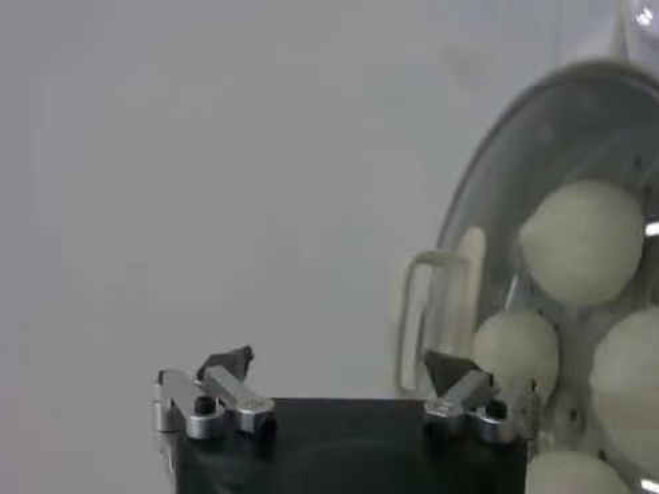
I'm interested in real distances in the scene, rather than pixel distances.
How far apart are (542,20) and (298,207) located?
0.47 metres

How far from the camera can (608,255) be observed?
10.05 inches

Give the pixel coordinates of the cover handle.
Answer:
(434, 316)

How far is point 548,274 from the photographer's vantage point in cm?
28.1

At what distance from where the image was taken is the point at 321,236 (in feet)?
1.92

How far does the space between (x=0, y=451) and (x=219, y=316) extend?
11.87 inches

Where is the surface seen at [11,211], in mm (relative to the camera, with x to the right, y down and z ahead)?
(-415, -46, 562)

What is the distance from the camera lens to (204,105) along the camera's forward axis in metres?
0.60

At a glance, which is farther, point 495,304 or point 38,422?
point 38,422

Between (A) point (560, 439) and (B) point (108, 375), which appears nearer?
(A) point (560, 439)

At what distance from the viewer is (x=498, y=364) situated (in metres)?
0.31

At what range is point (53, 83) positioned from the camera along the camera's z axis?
592 millimetres

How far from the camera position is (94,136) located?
58.5 centimetres

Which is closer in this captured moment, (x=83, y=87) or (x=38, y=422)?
(x=38, y=422)

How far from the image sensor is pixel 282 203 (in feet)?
1.94

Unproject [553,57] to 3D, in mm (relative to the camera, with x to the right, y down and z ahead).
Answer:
(335, -284, 662)

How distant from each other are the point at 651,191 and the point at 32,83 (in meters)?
0.71

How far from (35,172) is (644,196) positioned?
65.7 centimetres
